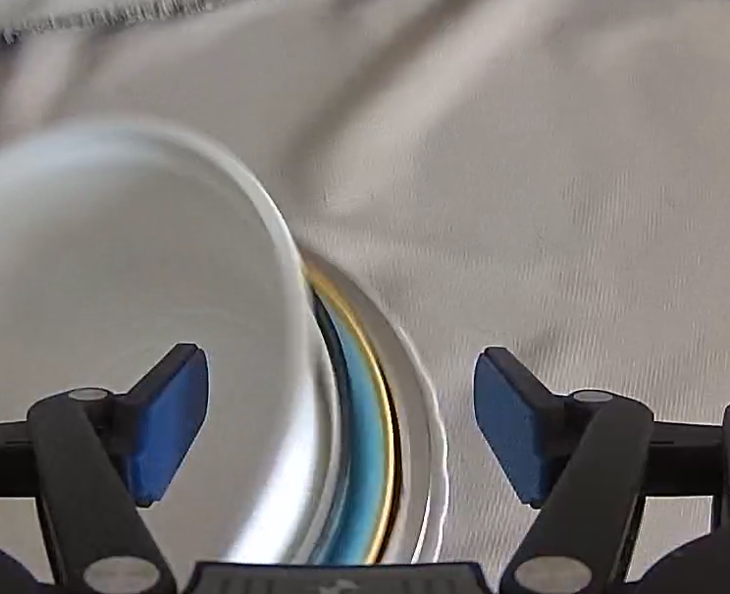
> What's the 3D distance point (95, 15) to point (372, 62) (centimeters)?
Roughly 17.2 cm in a straight line.
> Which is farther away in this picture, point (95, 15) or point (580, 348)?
My answer is point (95, 15).
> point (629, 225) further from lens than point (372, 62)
no
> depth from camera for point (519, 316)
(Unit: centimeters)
Its depth is about 27.9 cm.
